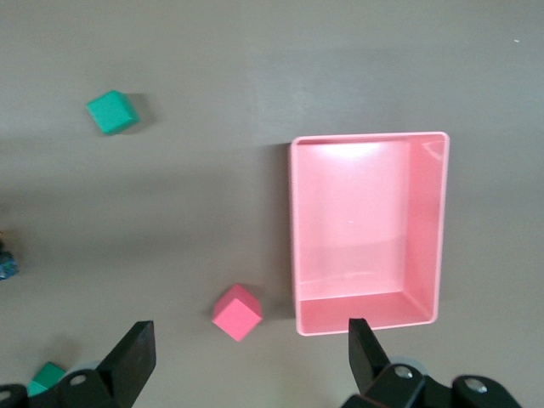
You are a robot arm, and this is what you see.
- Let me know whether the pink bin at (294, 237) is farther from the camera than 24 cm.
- Yes.
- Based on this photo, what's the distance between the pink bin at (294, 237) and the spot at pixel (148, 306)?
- Looks like 30.9 cm.
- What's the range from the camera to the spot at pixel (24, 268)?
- Maybe 57.1 cm.
